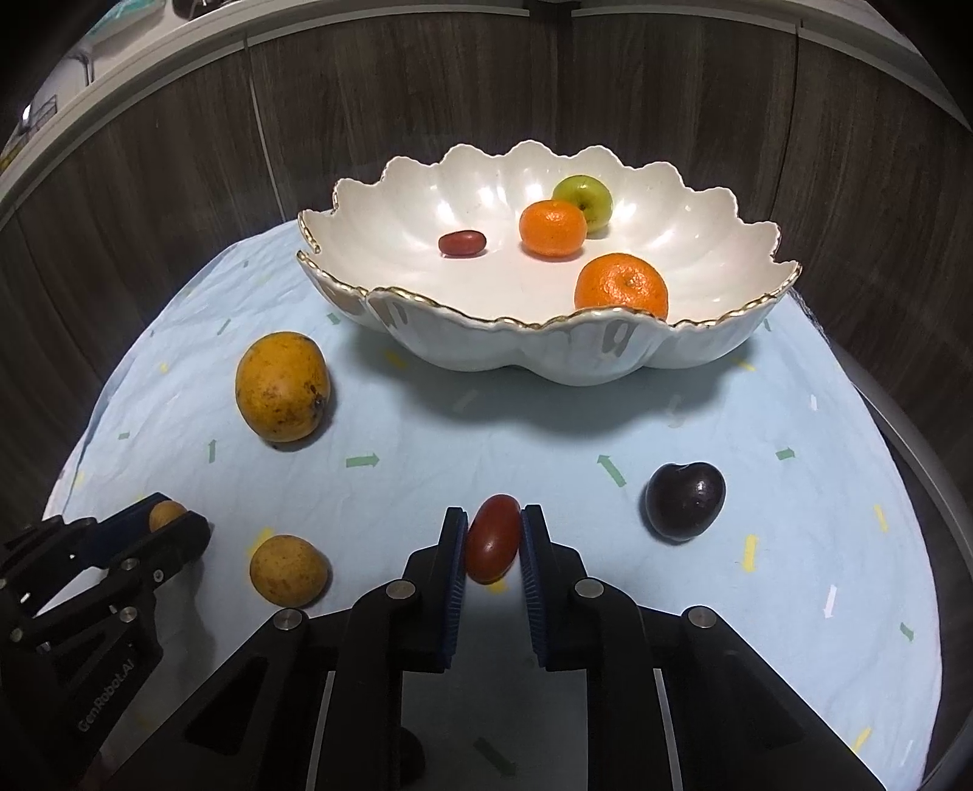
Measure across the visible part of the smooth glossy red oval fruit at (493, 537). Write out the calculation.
True span ≈ 3.1 cm
Opposite edges: (481, 585), (506, 494)
Span in pixels = √((506 − 481)² + (585 − 494)²) = 94 px
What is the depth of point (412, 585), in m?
0.077
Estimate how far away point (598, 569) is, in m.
0.115
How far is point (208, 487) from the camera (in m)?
0.139
